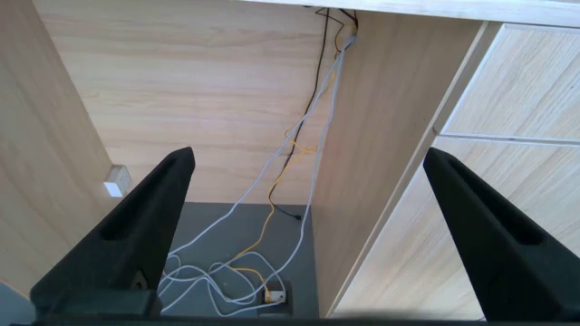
(1) Range to the spot at column 222, row 142? In metres, please. Number only.
Solution: 1.025
(2) How far is it from the spot at column 188, row 72 over to the spot at column 386, row 192? In metres, please. Number only.
Solution: 0.638
(3) Tell me the distance between the spot at column 532, row 45 and the spot at column 222, row 249. In metres, please. Number only.
Solution: 1.050
(4) From the camera, how far is the spot at column 532, row 45? In metres, please. Number only.
Solution: 0.264
(5) What's the distance between the spot at column 334, row 290 and the spot at column 233, row 284? In metres, please. Number only.
Solution: 0.401
